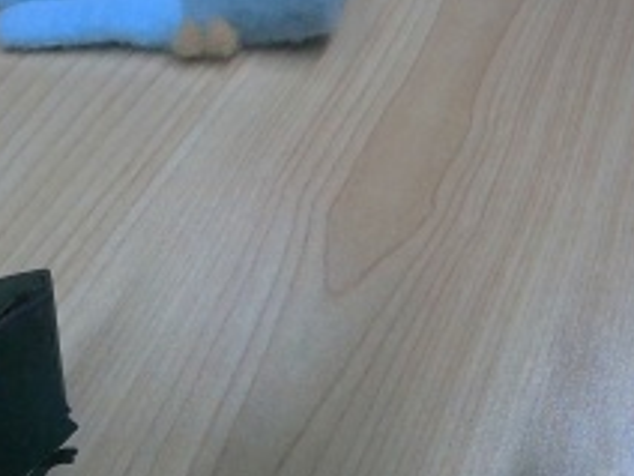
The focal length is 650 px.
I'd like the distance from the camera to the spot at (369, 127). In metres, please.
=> It's roughly 0.17 metres from the lens.
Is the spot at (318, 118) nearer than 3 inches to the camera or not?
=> No
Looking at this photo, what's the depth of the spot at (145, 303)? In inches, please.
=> Estimated at 6 inches.
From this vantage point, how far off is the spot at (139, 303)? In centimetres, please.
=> 14 centimetres.
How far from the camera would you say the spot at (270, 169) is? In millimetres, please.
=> The camera is 165 millimetres from the spot at (270, 169).
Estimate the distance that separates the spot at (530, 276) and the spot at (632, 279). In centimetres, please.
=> Best guess: 2 centimetres.
